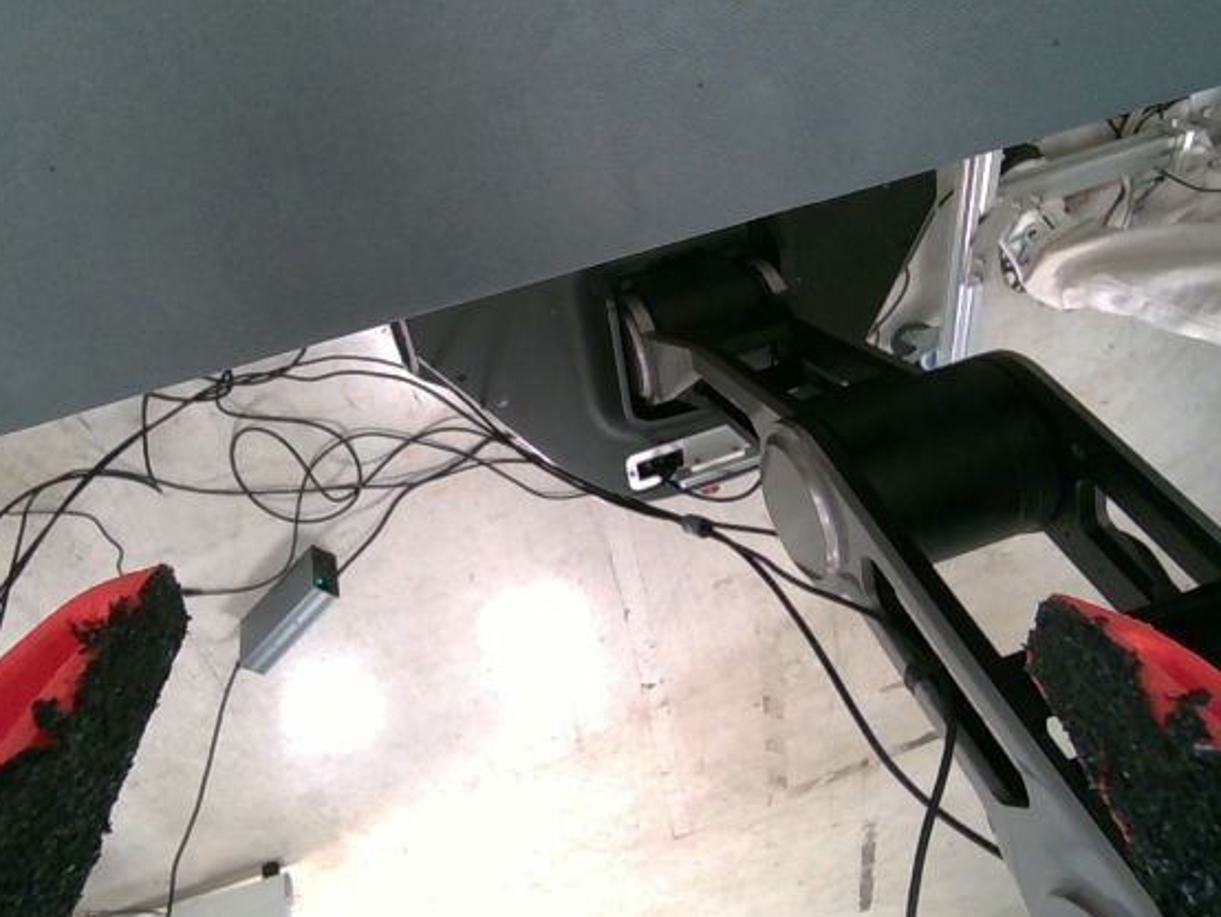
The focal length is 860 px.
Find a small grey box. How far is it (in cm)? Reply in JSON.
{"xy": [289, 607], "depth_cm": 132.1}
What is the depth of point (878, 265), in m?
0.895
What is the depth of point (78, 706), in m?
0.073
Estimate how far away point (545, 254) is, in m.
0.224
